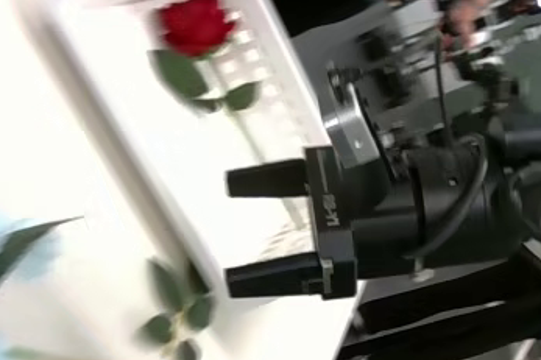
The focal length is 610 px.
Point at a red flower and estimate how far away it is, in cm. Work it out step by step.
Pixel: (197, 25)
Opposite edges: (163, 36), (230, 18)
Size in pixels = √((230 − 163)² + (36 − 18)²) = 69 px
Actual size ≈ 8.2 cm
Depth = focal length × actual size ÷ size in pixels = 610 × 8.2 ÷ 69 = 72.5 cm
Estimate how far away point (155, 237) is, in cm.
61.2
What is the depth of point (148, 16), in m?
0.702
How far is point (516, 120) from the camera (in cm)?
41.1
